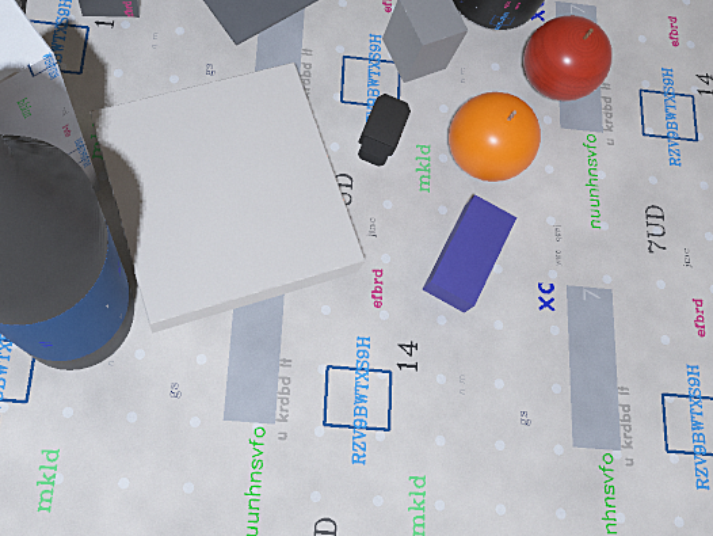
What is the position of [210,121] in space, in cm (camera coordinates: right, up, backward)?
(-9.5, 9.6, -51.7)

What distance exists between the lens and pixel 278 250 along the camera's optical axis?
19.79 inches

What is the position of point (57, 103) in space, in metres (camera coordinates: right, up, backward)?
(-0.151, 0.083, -0.393)

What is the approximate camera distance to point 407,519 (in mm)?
507

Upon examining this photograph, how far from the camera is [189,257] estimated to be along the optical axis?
0.491 meters

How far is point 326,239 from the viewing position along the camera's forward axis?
0.510 metres

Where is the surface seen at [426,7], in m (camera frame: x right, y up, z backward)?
(0.047, 0.176, -0.542)

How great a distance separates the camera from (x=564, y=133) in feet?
1.960

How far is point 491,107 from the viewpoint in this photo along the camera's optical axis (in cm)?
53.0

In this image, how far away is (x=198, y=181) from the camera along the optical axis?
0.505m

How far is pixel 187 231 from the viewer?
1.624ft

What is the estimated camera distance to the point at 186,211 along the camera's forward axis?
49.8 centimetres
